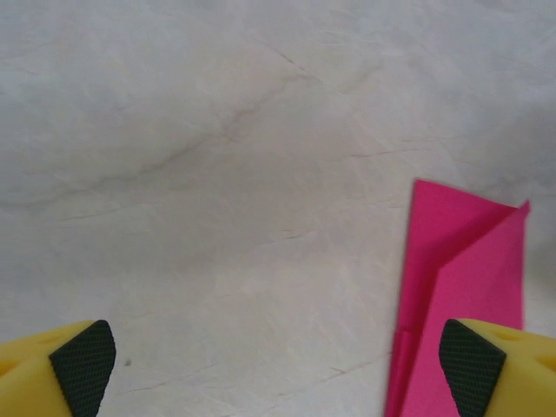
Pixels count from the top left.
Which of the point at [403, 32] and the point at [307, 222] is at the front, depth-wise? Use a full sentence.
Of the two, the point at [403, 32] and the point at [307, 222], the one nearest the camera is the point at [307, 222].
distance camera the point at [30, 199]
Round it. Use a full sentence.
In this image, the depth of the point at [30, 199] is roughly 17 centimeters.
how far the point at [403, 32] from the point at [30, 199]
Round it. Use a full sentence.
The real-world distance between the point at [403, 32] and the point at [30, 199] is approximately 26 centimeters.
